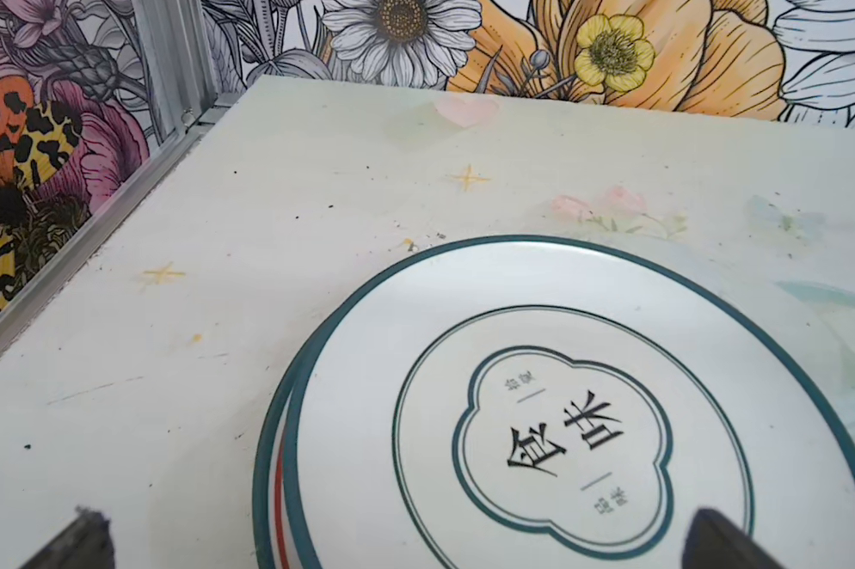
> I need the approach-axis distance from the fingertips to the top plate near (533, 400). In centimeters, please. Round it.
10 cm
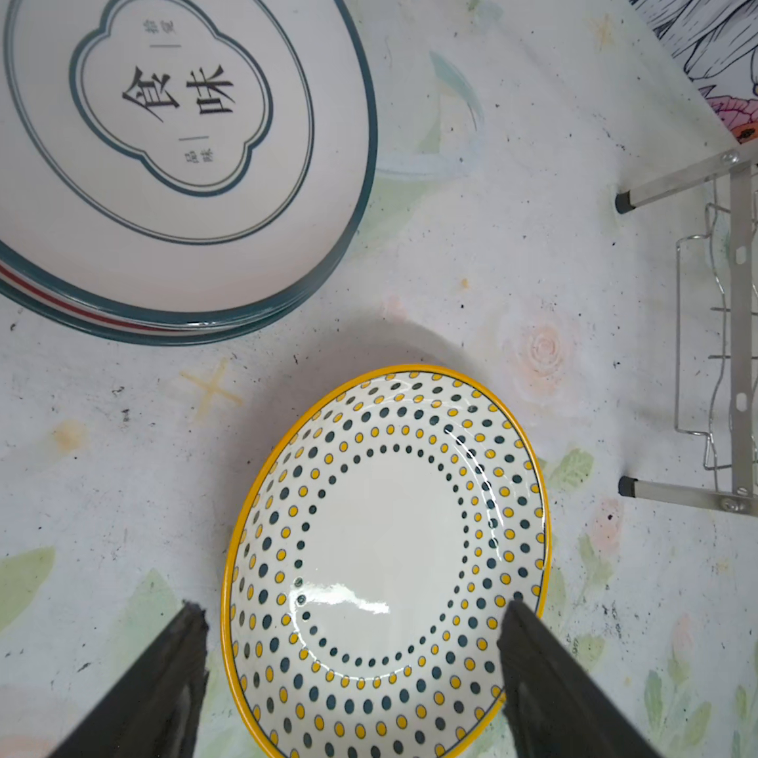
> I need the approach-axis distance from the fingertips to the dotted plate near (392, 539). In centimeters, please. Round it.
14 cm
